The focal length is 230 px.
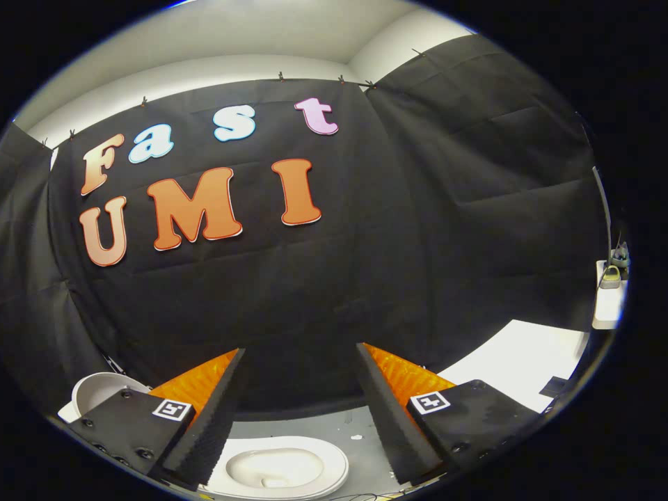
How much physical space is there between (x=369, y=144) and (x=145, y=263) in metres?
1.30

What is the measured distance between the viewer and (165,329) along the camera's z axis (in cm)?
75.0

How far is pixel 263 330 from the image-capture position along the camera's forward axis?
88.2cm

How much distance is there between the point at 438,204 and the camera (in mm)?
1055

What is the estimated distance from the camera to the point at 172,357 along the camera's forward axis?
0.76m

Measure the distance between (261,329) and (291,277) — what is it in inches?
11.41

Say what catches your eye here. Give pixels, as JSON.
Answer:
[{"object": "toilet", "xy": [282, 470]}, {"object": "grey floor", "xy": [364, 445]}]

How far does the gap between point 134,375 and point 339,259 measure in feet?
4.43

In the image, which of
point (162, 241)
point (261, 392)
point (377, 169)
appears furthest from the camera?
point (377, 169)

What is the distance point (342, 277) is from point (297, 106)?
42.77 inches

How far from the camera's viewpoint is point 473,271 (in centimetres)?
98.8

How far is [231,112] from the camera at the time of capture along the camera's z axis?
35.18 inches

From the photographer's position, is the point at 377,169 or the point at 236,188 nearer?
the point at 236,188

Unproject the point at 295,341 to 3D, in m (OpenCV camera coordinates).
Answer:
(-0.161, 0.462, 0.927)

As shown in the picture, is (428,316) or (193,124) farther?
(428,316)

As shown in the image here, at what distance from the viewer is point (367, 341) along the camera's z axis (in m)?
1.04

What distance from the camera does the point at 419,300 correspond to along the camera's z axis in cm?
111.3

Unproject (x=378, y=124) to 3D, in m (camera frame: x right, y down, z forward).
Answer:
(0.298, -0.866, 1.158)
